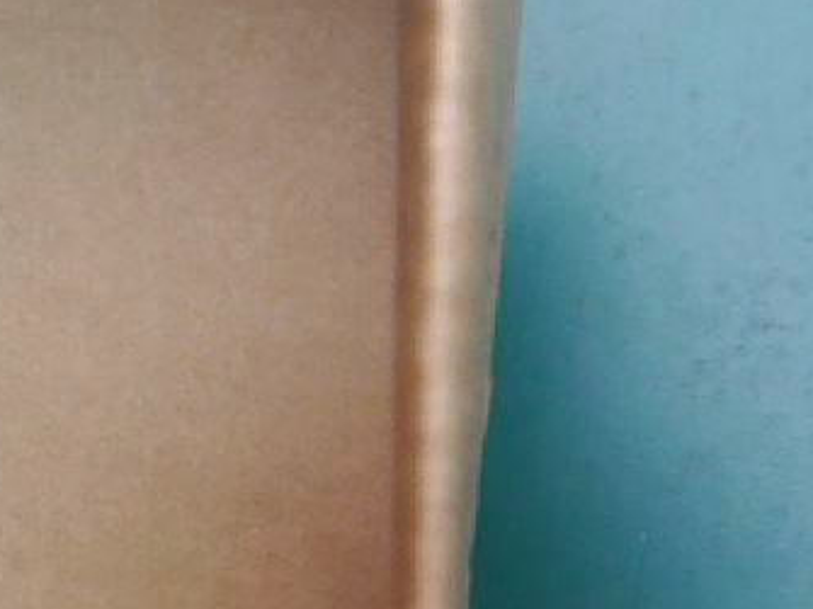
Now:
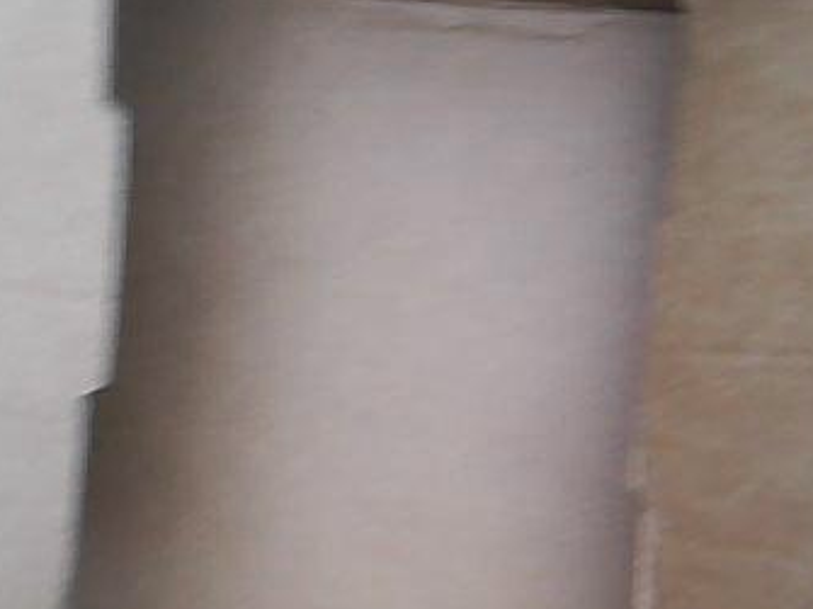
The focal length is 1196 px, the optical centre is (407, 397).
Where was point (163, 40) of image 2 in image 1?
out of view
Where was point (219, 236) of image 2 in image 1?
out of view
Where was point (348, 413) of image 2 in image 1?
out of view
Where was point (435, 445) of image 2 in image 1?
out of view
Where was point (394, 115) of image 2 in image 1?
out of view
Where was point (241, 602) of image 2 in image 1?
out of view
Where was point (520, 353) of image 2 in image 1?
out of view
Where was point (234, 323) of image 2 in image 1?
out of view
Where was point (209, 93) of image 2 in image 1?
out of view
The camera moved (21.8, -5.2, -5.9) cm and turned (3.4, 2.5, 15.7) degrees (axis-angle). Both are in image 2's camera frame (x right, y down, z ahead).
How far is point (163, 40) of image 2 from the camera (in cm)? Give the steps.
Match in image 1: out of view, so can't triangulate
Estimated depth ≈ 31.0 cm
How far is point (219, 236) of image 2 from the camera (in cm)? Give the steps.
Match in image 1: out of view, so can't triangulate
Estimated depth ≈ 30.7 cm
